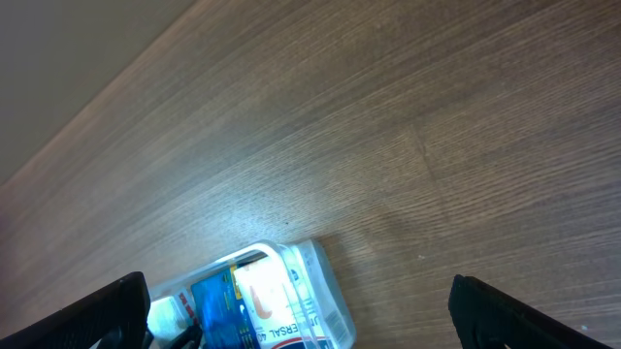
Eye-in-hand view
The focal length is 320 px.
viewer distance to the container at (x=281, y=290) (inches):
11.4
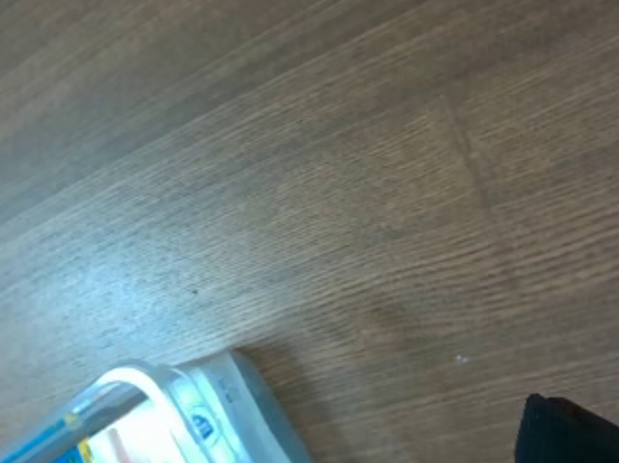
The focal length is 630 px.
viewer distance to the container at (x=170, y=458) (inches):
11.5
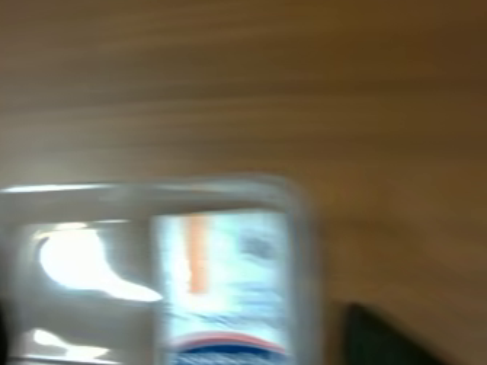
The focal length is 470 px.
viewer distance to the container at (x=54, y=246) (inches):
16.0
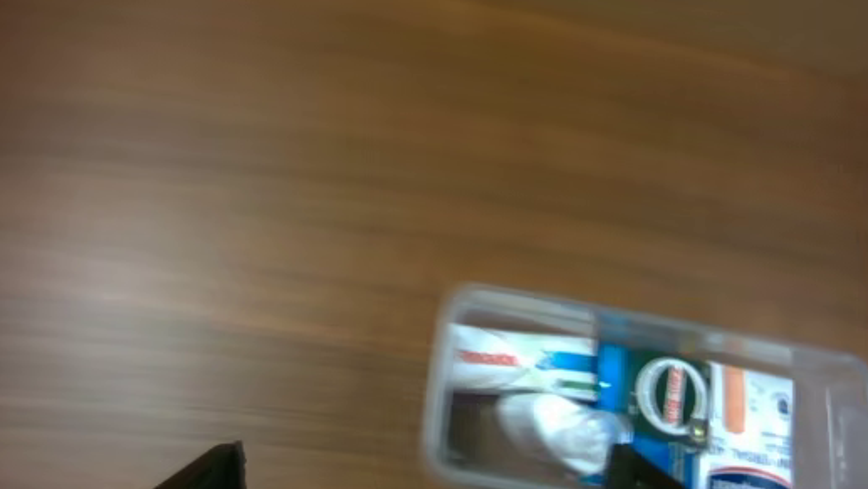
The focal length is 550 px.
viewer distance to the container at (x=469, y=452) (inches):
17.2
